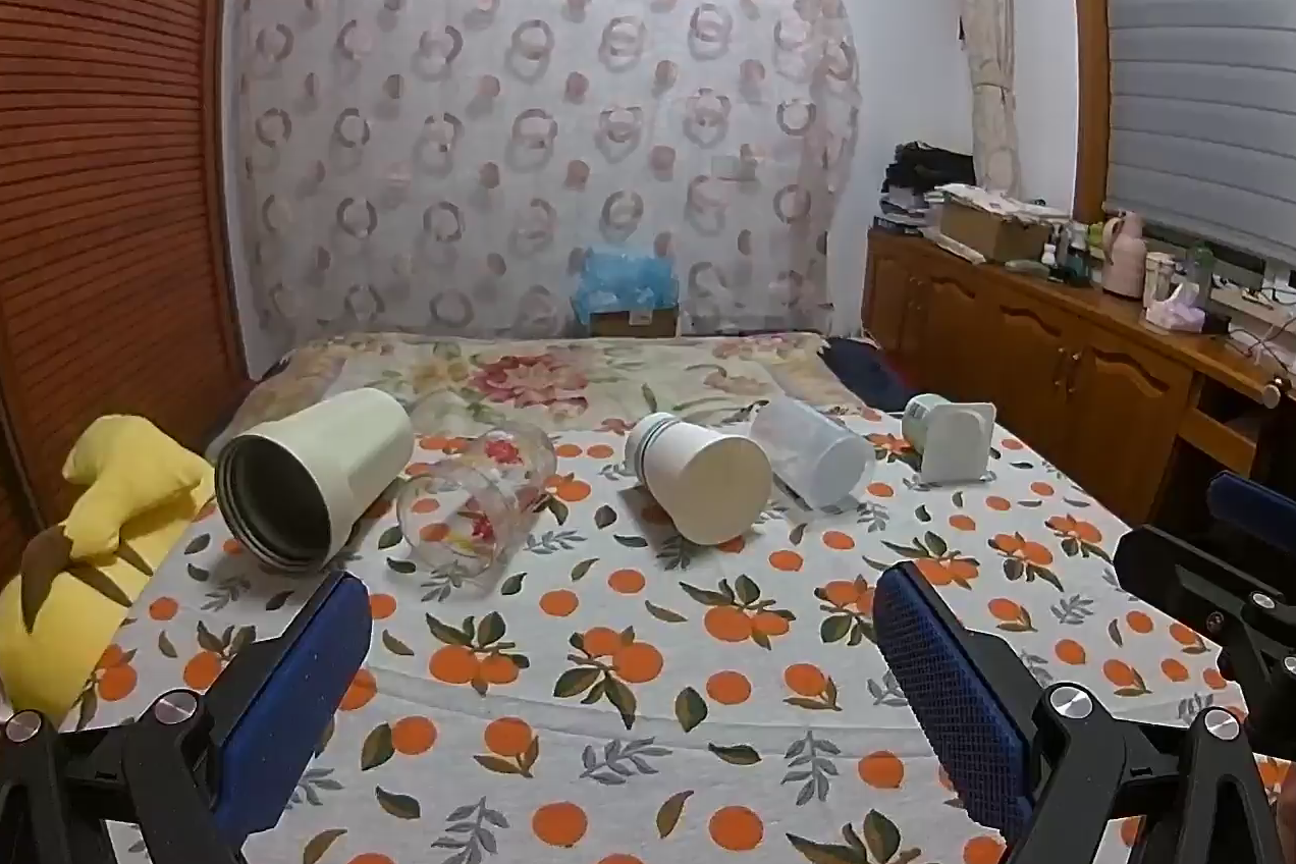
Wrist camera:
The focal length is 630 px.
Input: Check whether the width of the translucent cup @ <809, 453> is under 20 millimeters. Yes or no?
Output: No.
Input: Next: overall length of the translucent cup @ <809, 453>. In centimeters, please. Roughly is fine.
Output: 9 centimeters.
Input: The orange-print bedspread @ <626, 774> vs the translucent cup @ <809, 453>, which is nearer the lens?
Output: The orange-print bedspread.
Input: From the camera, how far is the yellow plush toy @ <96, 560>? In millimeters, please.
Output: 411 millimeters.
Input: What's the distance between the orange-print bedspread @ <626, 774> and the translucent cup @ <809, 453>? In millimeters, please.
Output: 241 millimeters.
